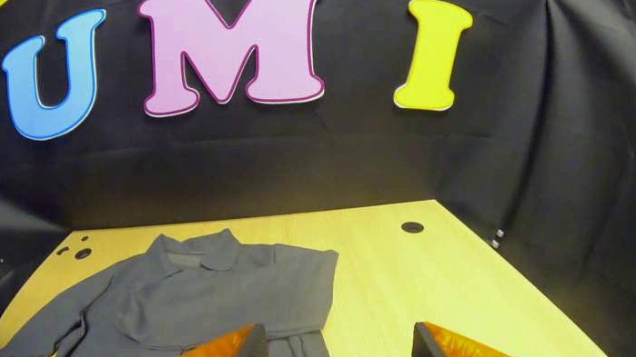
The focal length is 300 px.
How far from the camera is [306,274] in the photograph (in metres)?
0.51

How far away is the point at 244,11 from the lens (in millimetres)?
457

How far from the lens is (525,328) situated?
12.87 inches

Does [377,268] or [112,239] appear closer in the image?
[377,268]

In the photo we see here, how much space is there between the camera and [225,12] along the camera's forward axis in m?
0.45

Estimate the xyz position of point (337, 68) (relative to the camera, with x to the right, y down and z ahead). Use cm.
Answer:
(3.6, -25.8, 56.3)

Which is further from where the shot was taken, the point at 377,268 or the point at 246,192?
the point at 246,192

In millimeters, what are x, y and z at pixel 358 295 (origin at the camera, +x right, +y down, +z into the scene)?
(69, 228, 462)

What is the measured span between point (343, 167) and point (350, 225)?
0.535 ft

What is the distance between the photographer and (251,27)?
1.572 feet

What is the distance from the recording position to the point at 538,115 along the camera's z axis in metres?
0.71

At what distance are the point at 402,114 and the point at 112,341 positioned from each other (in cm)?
77.5

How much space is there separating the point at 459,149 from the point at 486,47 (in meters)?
0.33

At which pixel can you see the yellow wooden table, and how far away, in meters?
[407, 280], 0.495 meters

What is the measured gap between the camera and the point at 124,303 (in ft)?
1.22

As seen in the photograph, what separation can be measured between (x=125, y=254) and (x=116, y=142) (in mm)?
297

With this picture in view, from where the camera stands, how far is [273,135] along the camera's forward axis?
62.5 cm

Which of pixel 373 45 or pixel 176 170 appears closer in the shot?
pixel 373 45

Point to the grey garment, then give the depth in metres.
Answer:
(188, 307), 0.410 metres
